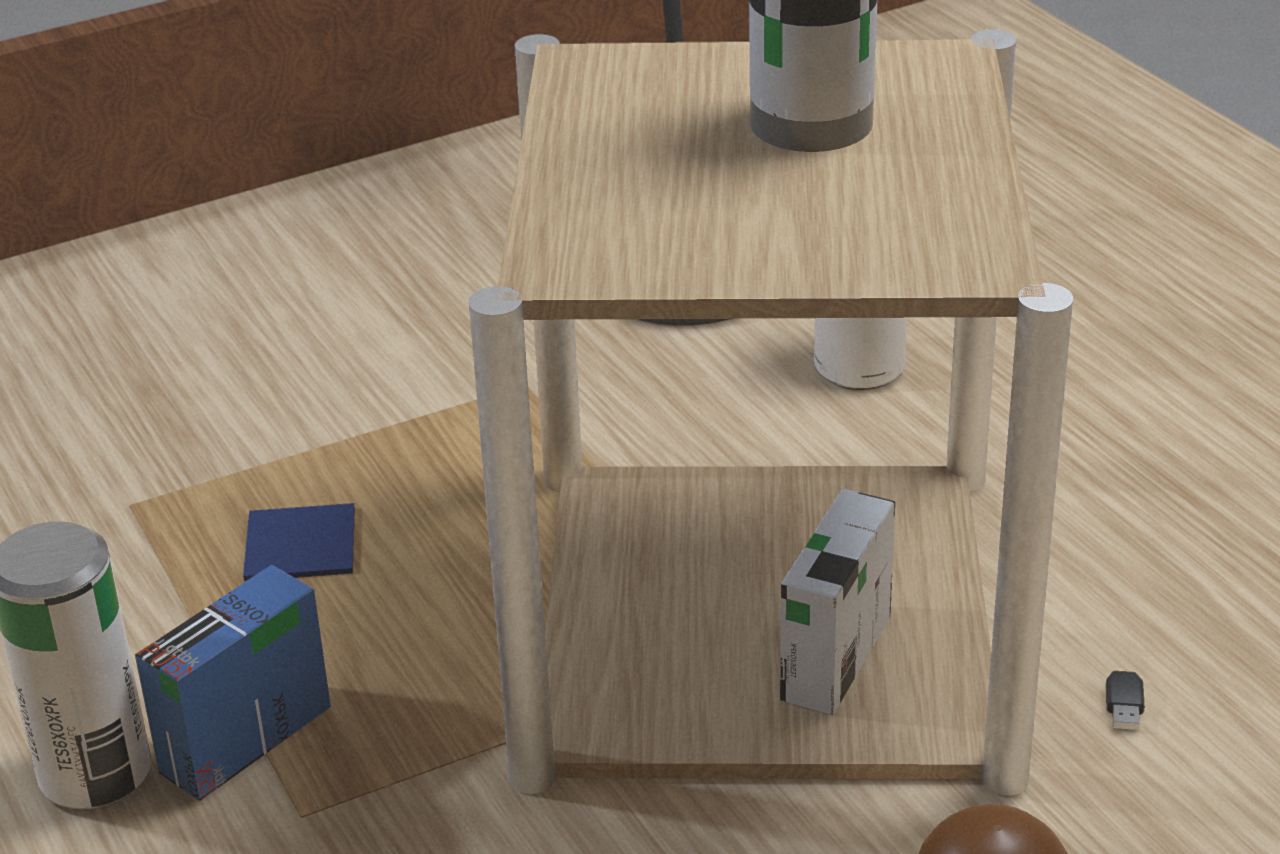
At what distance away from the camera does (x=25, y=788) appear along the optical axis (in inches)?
42.75

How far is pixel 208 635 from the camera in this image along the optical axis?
1054 mm

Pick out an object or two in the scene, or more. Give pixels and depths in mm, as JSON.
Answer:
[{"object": "plug", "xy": [1125, 699], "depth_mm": 1102}, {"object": "box", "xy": [836, 601], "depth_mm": 1054}]

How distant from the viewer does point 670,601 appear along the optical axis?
3.831 feet

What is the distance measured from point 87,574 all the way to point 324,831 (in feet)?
0.54

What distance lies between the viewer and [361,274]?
1.46 m

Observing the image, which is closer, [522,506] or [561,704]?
[522,506]

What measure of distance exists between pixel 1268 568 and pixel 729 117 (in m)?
0.38

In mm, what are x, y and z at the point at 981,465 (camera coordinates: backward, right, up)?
(-1244, 184, -21)

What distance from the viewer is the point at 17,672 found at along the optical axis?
1028 mm

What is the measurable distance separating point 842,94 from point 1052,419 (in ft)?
0.58

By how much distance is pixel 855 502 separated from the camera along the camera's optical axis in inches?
43.70

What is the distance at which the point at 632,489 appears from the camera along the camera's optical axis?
4.088 ft

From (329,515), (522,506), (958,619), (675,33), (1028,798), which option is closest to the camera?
(522,506)

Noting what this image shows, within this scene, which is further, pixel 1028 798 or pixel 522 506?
pixel 1028 798

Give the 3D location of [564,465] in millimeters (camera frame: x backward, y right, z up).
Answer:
(-1251, -41, -21)

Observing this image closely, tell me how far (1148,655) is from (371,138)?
69.0 centimetres

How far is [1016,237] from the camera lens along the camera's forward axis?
957 millimetres
